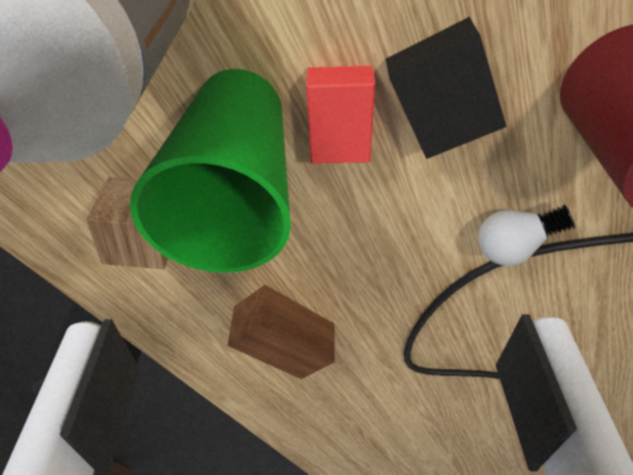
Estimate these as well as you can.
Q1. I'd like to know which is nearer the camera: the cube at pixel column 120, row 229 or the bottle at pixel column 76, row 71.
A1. The bottle.

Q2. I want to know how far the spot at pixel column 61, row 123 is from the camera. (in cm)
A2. 12.4cm.

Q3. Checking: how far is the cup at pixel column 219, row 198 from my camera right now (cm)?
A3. 23.6cm.

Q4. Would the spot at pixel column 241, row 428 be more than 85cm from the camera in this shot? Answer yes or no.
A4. Yes.

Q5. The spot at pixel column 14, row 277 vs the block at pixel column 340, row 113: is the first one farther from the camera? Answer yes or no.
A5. Yes.

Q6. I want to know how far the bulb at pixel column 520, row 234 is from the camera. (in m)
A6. 0.279m.

